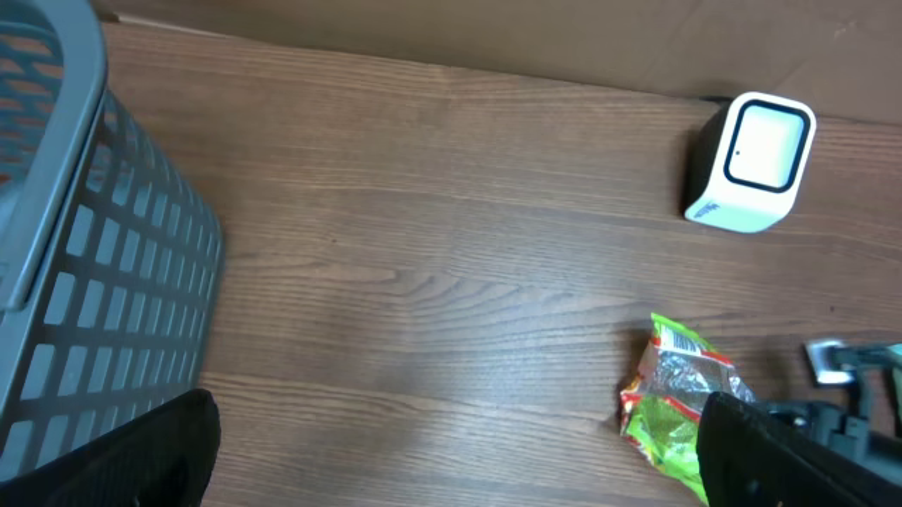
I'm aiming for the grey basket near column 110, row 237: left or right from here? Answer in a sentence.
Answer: For the grey basket, it's left.
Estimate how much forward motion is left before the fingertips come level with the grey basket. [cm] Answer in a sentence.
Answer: I'd say 18.0 cm.
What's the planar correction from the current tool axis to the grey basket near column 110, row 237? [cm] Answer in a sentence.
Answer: Move 20.7 cm left and 3.9 cm down.
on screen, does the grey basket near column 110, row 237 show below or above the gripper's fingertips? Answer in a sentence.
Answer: In the camera image, the grey basket near column 110, row 237 is above the gripper's fingertips.
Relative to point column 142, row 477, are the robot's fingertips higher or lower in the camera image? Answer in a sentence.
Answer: In the camera image, the robot's fingertips appear higher than point column 142, row 477.
